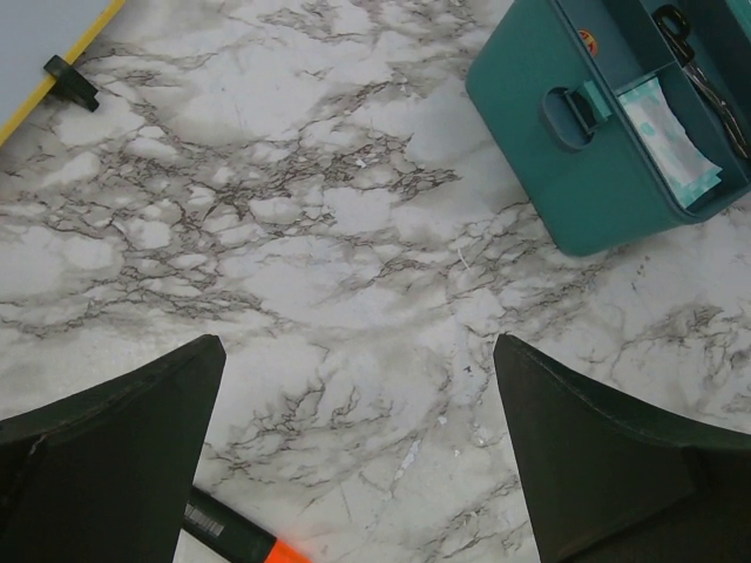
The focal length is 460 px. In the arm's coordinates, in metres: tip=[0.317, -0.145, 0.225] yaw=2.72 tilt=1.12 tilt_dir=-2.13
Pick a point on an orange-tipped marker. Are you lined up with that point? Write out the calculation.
Orange-tipped marker: pixel (215, 524)
Where the gripper would land if lowered straight down: (296, 372)
Offset right in the picture ≈ -0.052 m
Offset up in the picture ≈ -0.100 m
Picture right, in the arm's axes = (cos(yaw), sin(yaw)) = (cos(2.72), sin(2.72)) = (-0.912, 0.409)
Picture up, in the arm's axes = (-sin(yaw), cos(yaw)) = (-0.409, -0.912)
Move = offset right × picture right + offset up × picture up = -0.052 × (-0.912, 0.409) + (-0.100) × (-0.409, -0.912) = (0.088, 0.070) m
Goal = tip + move = (0.317, -0.145) + (0.088, 0.070) = (0.405, -0.075) m
Distance to move = √(0.088² + 0.070²) = 0.112 m
Lined up (within 0.02 m)? 0.112 ≥ 0.02, so no
